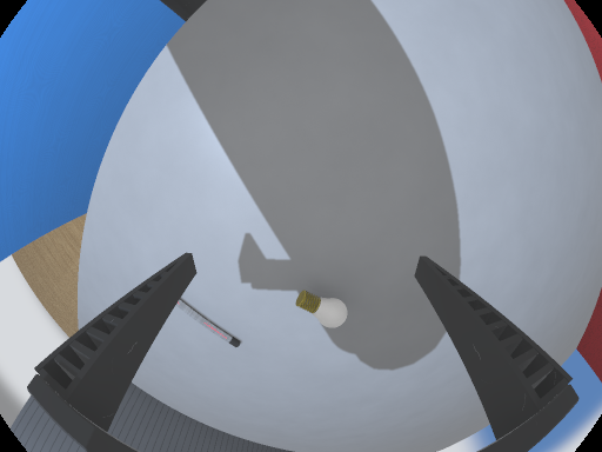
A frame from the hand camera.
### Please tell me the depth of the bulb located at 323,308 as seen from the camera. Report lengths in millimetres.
152 millimetres

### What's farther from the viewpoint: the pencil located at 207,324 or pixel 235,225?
the pencil located at 207,324

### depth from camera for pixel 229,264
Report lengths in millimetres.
163 millimetres

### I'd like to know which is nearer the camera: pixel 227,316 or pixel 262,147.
pixel 262,147

